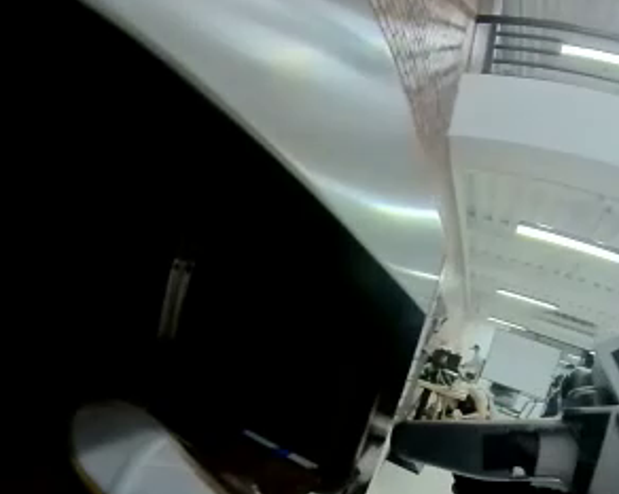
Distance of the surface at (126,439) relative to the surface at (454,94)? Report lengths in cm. approx. 307.0 centimetres
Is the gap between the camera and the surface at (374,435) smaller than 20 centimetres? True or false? false
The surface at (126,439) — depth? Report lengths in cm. approx. 23.4 centimetres
